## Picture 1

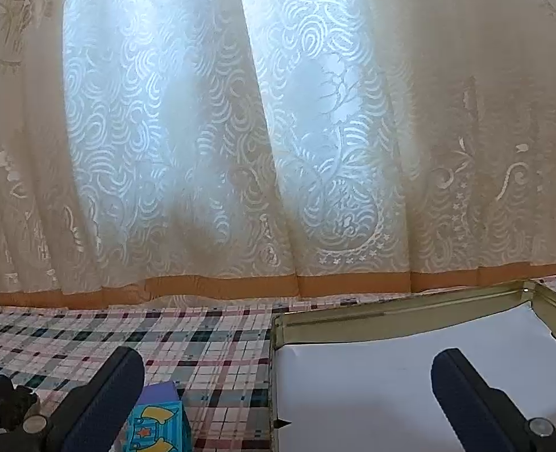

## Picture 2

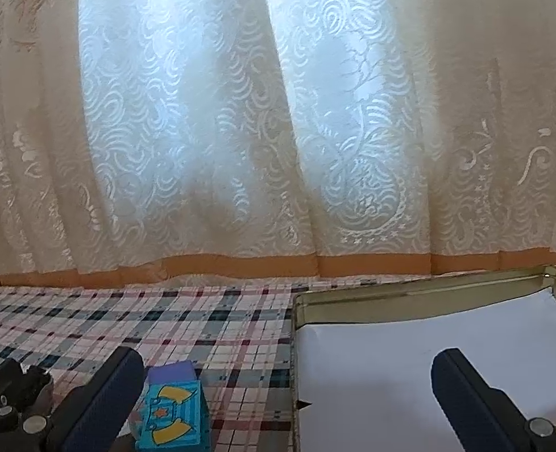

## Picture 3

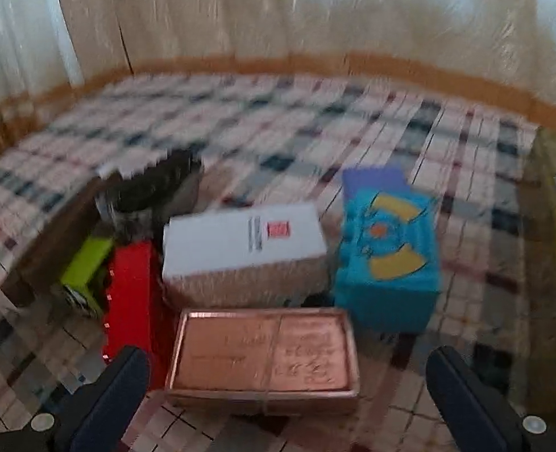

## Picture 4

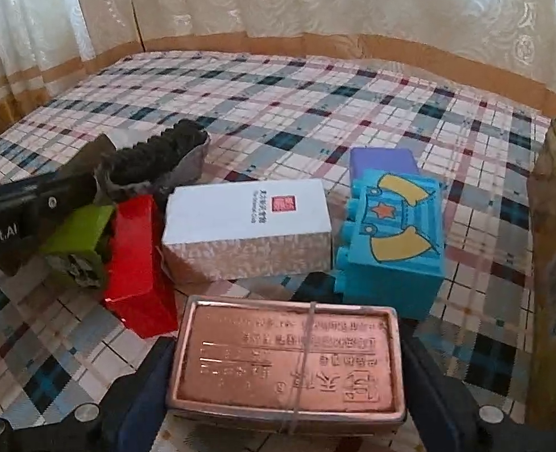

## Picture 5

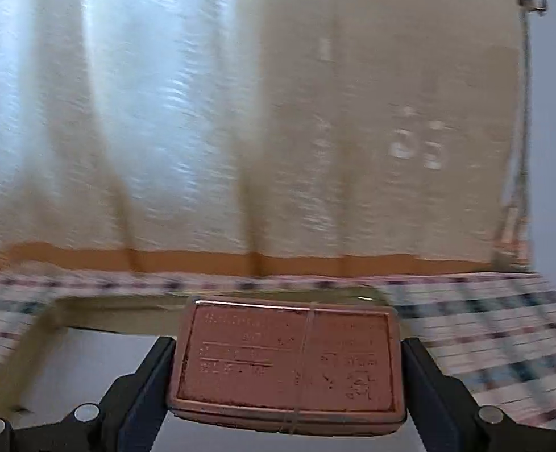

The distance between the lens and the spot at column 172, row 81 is 311mm.
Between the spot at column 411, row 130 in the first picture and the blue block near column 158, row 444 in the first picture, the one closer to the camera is the blue block near column 158, row 444 in the first picture.
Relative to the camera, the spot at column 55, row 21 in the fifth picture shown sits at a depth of 271mm.
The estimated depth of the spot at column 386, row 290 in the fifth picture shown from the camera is 365mm.
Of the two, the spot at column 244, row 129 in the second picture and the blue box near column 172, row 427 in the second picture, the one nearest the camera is the blue box near column 172, row 427 in the second picture.
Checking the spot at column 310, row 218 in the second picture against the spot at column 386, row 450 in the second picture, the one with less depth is the spot at column 386, row 450 in the second picture.
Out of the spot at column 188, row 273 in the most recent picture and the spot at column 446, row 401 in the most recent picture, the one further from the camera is the spot at column 188, row 273 in the most recent picture.
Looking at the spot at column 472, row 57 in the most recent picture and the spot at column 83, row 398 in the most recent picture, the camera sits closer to the spot at column 83, row 398 in the most recent picture.
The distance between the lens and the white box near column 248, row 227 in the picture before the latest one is 153mm.
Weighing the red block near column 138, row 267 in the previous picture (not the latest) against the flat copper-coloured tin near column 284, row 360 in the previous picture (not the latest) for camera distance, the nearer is the flat copper-coloured tin.
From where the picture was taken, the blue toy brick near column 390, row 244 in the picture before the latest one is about 132mm away.
